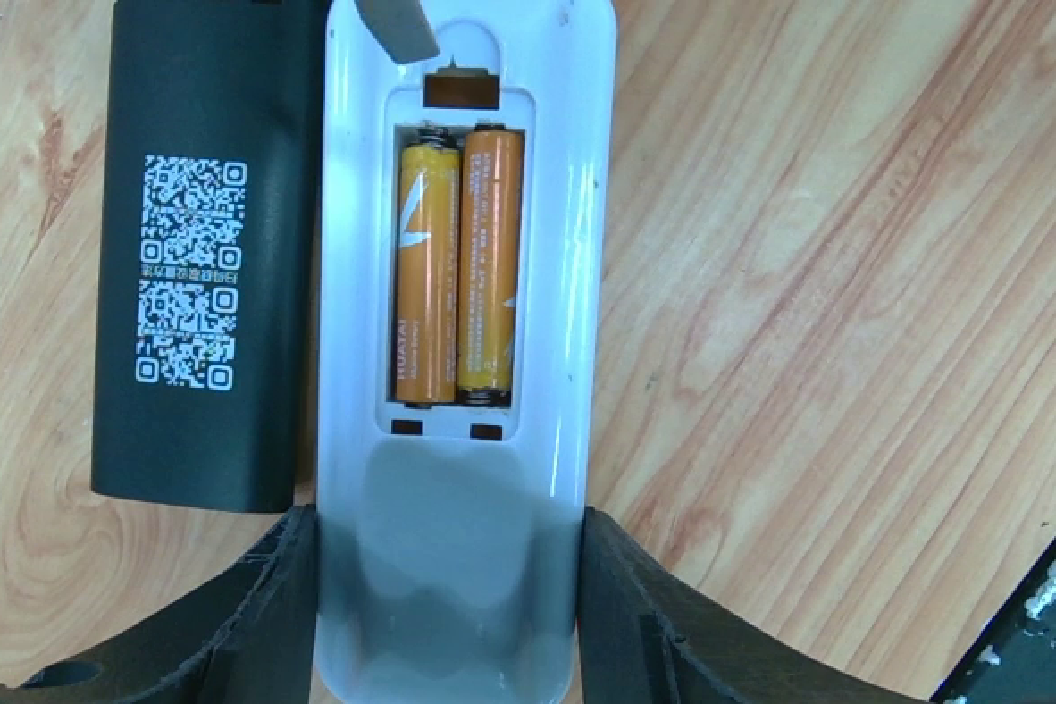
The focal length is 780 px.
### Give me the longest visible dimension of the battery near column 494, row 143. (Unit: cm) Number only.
4.5

